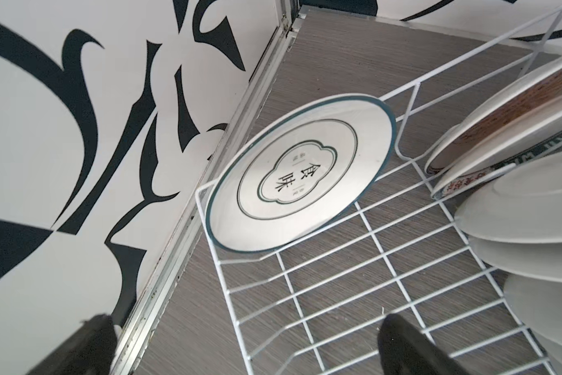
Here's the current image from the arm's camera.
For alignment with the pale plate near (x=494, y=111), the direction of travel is right.
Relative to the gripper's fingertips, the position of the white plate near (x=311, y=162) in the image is higher.
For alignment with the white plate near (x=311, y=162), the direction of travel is right.
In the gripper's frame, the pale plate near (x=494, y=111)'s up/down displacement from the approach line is 37 millimetres up.
